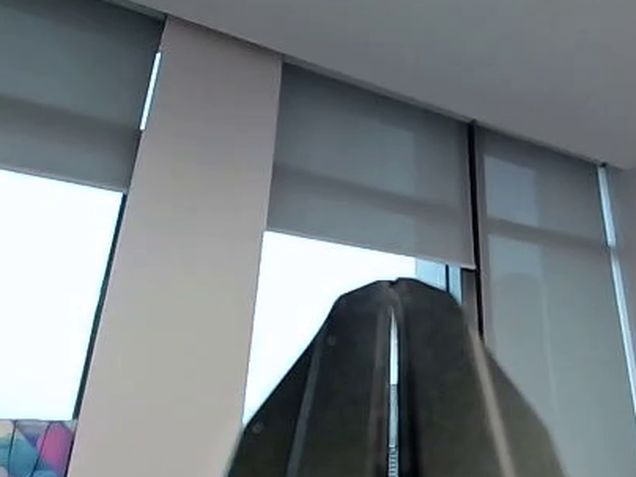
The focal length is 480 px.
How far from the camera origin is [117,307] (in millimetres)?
1630

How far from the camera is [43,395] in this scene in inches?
62.87

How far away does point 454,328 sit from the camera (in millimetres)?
68

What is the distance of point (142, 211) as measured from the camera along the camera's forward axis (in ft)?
5.758

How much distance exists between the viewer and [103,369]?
156.0cm

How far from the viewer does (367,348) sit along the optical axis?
0.067 meters

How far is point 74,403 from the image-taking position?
63.21 inches
